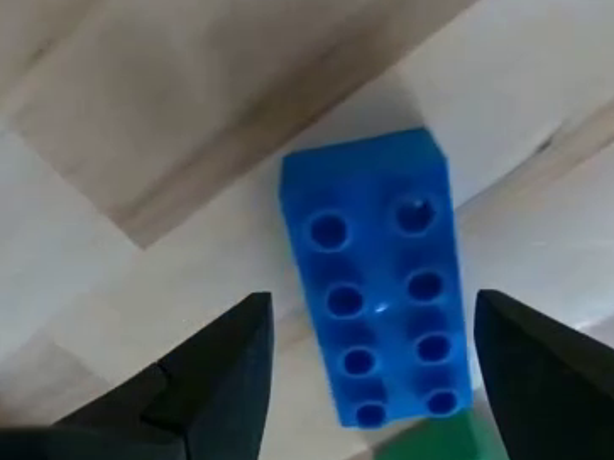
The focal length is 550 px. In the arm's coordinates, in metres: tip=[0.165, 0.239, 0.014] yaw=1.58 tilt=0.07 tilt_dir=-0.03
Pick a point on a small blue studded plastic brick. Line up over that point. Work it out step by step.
Small blue studded plastic brick: at (364, 190)
Where the gripper would land: (381, 309)
Gap right in the picture ≈ -0.005 m
Gap up in the picture ≈ 0.026 m
Picture right, in the arm's axes = (cos(yaw), sin(yaw)) = (cos(1.58), sin(1.58)) = (-0.009, 1.000)
Picture up, in the arm's axes = (-sin(yaw), cos(yaw)) = (-1.000, -0.009)
Move = gap right * picture right + gap up * picture up = -0.005 * (-0.009, 1.000) + 0.026 * (-1.000, -0.009) = (-0.026, -0.005) m
New position = tip + move = (0.165, 0.239) + (-0.026, -0.005) = (0.139, 0.234) m
Length of the move = sqrt((-0.026)^2 + (-0.005)^2) = 0.026 m
Lined up already (within 0.02 m)? 0.026 >= 0.02, so no
